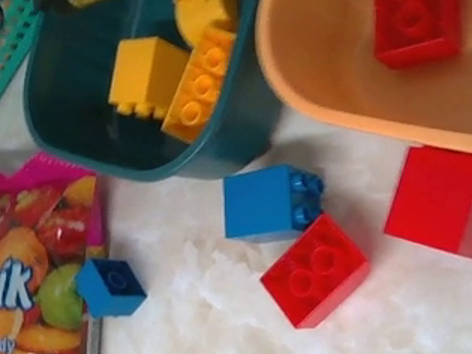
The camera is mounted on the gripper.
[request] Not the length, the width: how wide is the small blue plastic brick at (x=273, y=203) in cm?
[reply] 4.8 centimetres
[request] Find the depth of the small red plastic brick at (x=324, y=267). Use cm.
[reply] 27.5 centimetres
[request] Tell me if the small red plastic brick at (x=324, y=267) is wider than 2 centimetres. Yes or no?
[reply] yes
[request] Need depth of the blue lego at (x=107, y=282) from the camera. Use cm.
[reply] 35.7 centimetres
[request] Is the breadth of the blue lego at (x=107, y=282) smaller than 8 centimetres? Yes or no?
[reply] yes
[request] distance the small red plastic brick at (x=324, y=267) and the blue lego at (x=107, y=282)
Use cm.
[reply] 14.0 centimetres
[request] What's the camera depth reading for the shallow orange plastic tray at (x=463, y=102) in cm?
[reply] 25.8 centimetres
